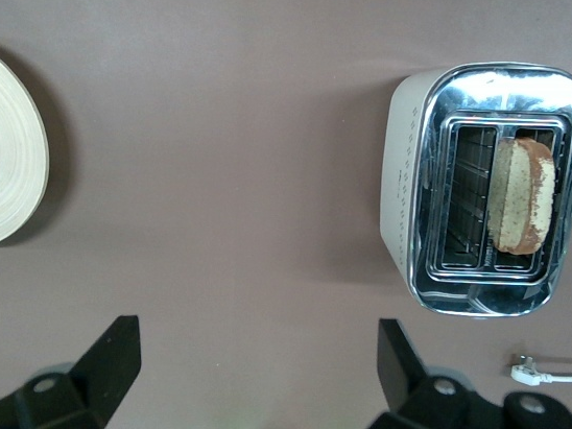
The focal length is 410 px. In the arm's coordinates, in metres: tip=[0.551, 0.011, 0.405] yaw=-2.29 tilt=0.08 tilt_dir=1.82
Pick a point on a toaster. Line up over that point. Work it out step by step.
Toaster: pixel (450, 116)
Where the gripper would land: (292, 169)
Offset right in the image ≈ 0.151 m
Offset up in the image ≈ 0.076 m
Image right, in the arm's axes = (cos(yaw), sin(yaw)) = (cos(-2.29), sin(-2.29)) = (-0.659, -0.752)
Image up, in the arm's axes = (-sin(yaw), cos(yaw)) = (0.752, -0.659)
Move = offset right × image right + offset up × image up = 0.151 × (-0.659, -0.752) + 0.076 × (0.752, -0.659) = (-0.042, -0.164) m
Target = tip + move = (0.551, 0.011) + (-0.042, -0.164) = (0.509, -0.153) m
Length of the move = √((-0.042)² + (-0.164)²) = 0.169 m
Lined up already (within 0.02 m)? 0.169 ≥ 0.02, so no
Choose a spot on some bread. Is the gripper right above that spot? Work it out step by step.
Bread: pixel (524, 173)
Where the gripper would land: (292, 169)
Offset right in the image ≈ 0.211 m
Offset up in the image ≈ 0.026 m
Image right, in the arm's axes = (cos(yaw), sin(yaw)) = (cos(-2.29), sin(-2.29)) = (-0.659, -0.752)
Image up, in the arm's axes = (-sin(yaw), cos(yaw)) = (0.752, -0.659)
Move = offset right × image right + offset up × image up = 0.211 × (-0.659, -0.752) + 0.026 × (0.752, -0.659) = (-0.119, -0.176) m
Target = tip + move = (0.551, 0.011) + (-0.119, -0.176) = (0.432, -0.165) m
Length of the move = √((-0.119)² + (-0.176)²) = 0.212 m
Lined up (within 0.02 m)? 0.212 ≥ 0.02, so no
